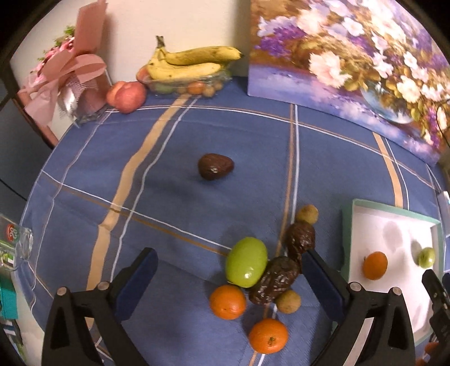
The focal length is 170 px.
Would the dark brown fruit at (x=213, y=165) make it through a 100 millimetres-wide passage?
yes
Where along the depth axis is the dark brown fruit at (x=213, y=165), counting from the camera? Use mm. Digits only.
205
